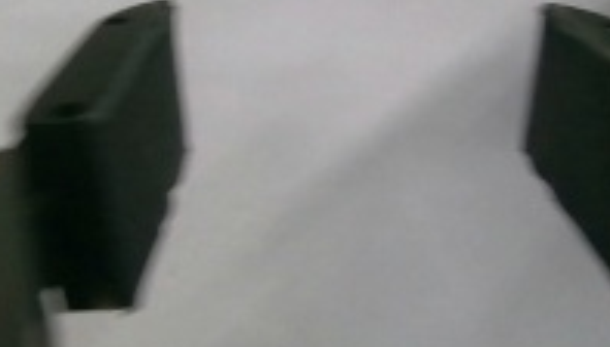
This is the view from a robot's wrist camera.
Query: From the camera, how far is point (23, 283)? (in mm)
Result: Approximately 63 millimeters.
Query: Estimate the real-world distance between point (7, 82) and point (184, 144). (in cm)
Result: It comes to 11 centimeters.
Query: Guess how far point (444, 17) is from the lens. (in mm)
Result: It's roughly 234 millimeters from the lens.
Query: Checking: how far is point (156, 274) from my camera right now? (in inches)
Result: That's 7 inches.
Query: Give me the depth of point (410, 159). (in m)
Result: I'd estimate 0.21 meters.
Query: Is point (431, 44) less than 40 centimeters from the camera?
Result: yes
